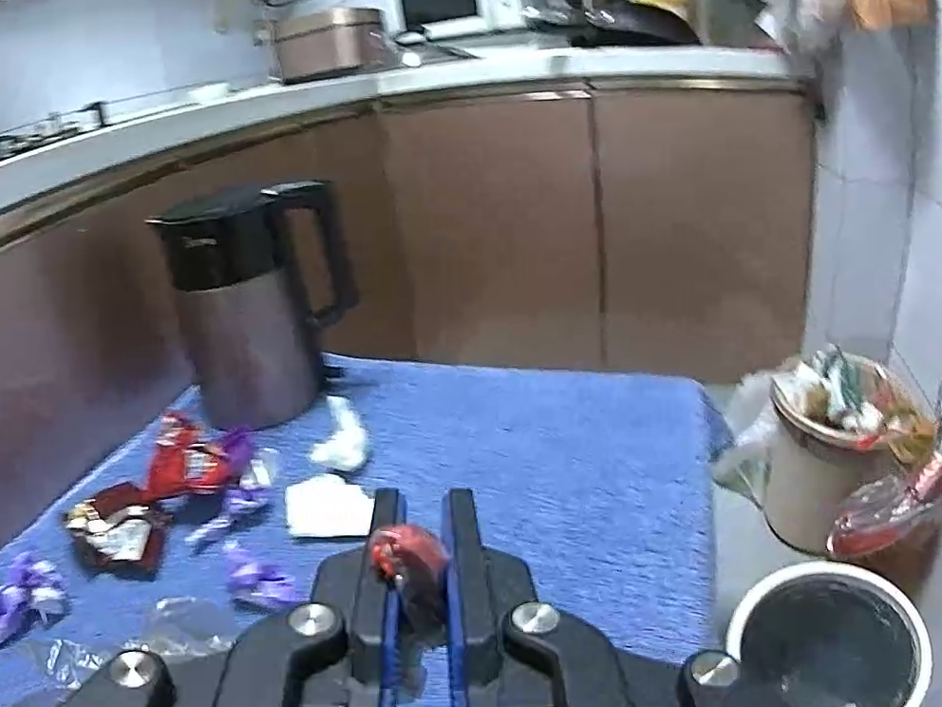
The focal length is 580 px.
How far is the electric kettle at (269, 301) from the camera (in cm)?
61.5
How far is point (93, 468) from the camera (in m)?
0.58
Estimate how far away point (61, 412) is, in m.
0.54
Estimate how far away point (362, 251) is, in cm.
115.4
